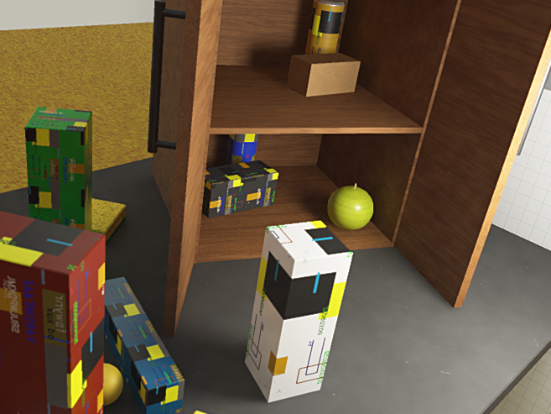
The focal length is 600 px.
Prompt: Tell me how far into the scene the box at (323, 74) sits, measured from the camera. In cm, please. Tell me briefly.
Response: Approximately 98.0 cm.

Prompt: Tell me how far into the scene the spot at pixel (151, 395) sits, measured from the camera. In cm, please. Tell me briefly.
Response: Approximately 60.5 cm.

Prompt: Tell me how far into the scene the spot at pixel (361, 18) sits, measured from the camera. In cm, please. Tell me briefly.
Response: Approximately 107.0 cm.

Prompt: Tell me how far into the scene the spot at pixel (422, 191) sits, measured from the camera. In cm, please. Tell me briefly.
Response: Approximately 93.9 cm.

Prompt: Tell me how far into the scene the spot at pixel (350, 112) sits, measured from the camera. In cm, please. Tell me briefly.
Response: Approximately 94.2 cm.

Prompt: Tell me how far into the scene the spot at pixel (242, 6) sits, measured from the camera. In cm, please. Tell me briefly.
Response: Approximately 104.6 cm.

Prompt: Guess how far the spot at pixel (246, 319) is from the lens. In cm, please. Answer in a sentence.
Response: It's about 79.3 cm away.

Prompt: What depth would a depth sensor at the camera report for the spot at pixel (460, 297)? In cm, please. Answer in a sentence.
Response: It's 87.7 cm away.

